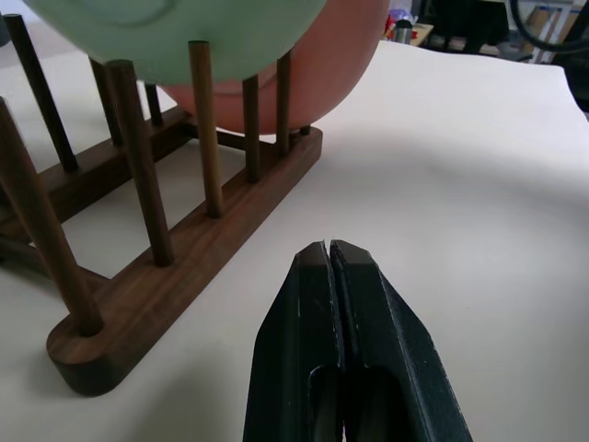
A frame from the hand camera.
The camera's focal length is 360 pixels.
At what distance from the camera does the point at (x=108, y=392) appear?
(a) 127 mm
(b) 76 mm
a
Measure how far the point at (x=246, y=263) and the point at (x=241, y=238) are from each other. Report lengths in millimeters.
16 mm
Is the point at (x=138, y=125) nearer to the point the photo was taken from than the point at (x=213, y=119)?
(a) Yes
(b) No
a
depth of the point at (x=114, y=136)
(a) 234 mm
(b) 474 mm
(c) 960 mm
a
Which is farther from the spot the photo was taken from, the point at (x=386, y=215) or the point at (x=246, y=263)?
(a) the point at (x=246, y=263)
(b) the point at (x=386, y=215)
b
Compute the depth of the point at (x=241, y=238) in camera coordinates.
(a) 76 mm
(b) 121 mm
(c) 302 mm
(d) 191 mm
d
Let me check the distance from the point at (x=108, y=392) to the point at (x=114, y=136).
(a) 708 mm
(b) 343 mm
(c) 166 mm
c
